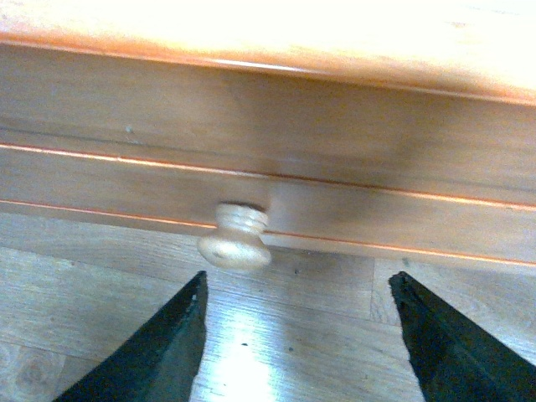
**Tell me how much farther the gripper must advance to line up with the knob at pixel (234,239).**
0.009 metres ahead.

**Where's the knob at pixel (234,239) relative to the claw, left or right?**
For the knob at pixel (234,239), it's left.

